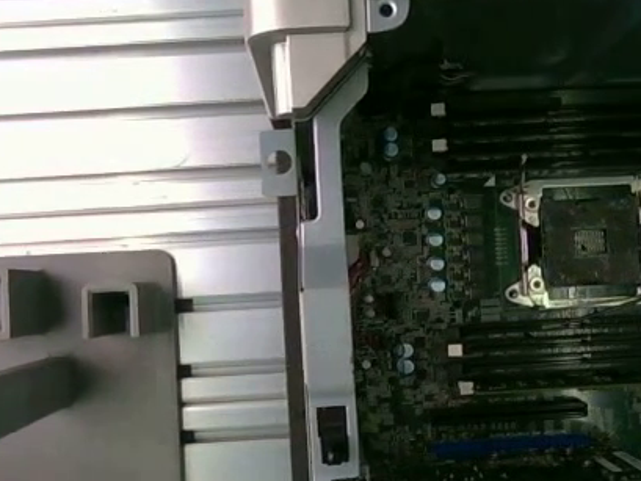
> Let me know the depth of point (455, 32). Measure in millimeters.
~263mm
> Give an estimate of the distance between point (260, 104) and point (560, 342). Measure in millimeters.
~229mm
> What distance separates point (195, 284) from the camera, in millimeters?
~379mm
> Give the depth of point (560, 342) relative to the camera. Measure in millimeters.
~356mm
> For this image, determine the depth of point (434, 169). Measure in millimeters.
~362mm
> Has point (260, 104) got more than 500mm of space between it and the camera? (Y/N)
N
